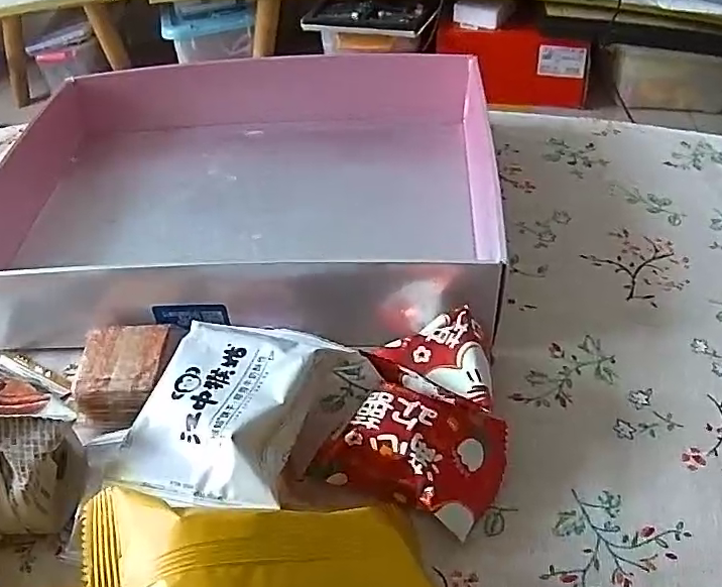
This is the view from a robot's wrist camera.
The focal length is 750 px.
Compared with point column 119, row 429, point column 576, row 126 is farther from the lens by 170 mm.
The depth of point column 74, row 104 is 446 mm.
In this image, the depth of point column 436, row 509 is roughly 231 mm.
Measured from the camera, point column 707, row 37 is 1010 mm away.
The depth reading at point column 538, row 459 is 268 mm.
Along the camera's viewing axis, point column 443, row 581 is 232 mm out.
